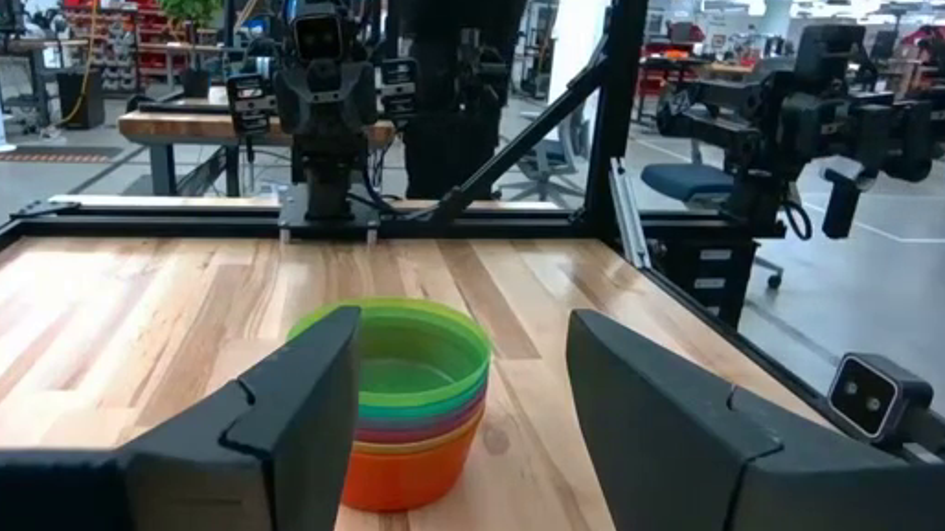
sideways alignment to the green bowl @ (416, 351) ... 1.4cm to the left
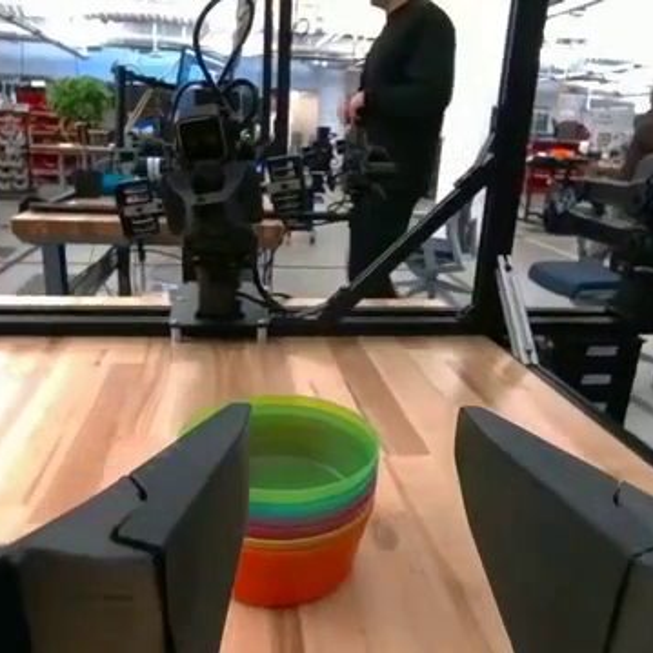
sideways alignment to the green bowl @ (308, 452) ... 1.3cm to the left
